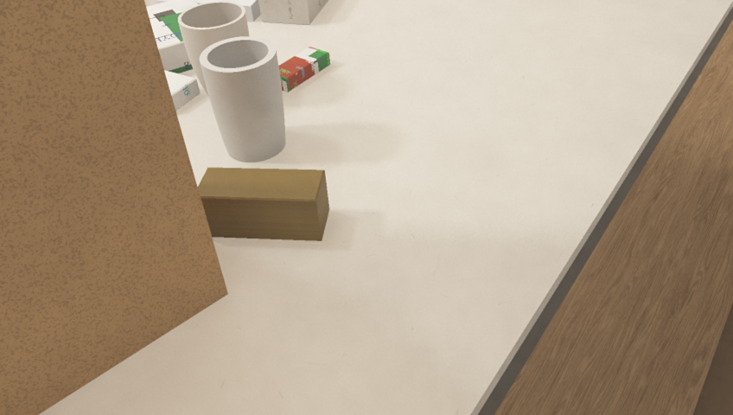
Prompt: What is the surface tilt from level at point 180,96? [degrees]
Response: approx. 89 deg

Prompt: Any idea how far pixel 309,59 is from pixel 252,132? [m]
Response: approx. 0.120 m

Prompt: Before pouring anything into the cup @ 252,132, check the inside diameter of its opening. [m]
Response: approx. 0.037 m

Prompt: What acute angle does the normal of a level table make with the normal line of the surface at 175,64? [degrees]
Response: approx. 90 deg

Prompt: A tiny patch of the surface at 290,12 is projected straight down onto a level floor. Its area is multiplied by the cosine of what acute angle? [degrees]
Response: approx. 90 deg

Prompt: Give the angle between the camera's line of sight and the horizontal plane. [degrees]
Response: approx. 40 deg

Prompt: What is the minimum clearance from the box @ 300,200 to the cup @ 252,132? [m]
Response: approx. 0.042 m

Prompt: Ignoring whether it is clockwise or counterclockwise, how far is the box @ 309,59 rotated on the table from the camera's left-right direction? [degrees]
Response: approx. 53 deg

